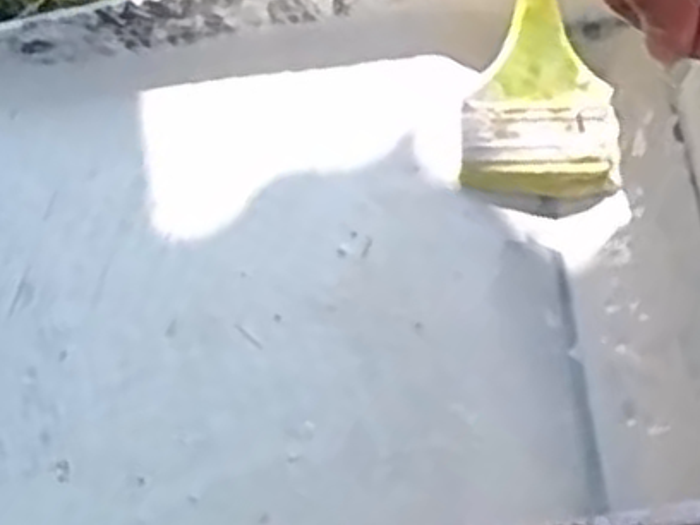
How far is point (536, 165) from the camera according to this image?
517mm

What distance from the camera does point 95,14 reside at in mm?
563

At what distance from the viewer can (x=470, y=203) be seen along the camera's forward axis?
51.7 centimetres

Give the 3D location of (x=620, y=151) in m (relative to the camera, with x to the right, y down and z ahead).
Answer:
(0.126, -0.052, 0.543)

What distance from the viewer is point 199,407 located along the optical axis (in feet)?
1.623

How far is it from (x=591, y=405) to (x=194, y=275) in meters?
0.180

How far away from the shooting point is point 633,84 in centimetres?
55.6

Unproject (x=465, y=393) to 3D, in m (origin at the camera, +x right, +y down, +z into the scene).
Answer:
(0.047, 0.053, 0.476)

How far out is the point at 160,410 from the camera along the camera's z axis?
0.498 m

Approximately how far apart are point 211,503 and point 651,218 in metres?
0.225

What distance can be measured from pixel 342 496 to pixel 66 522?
0.111 m

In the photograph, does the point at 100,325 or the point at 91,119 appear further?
the point at 91,119

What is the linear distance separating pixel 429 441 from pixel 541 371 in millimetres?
59

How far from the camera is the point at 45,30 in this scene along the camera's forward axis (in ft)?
1.854

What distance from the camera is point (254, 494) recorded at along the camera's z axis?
0.470 m

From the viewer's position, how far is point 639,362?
1.600 feet

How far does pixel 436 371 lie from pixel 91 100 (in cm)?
22.6

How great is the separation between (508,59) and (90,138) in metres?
0.204

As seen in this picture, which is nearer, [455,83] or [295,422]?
[295,422]

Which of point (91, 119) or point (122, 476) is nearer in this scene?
point (122, 476)

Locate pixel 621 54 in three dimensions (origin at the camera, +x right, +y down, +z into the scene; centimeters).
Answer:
(13.2, -10.1, 56.2)
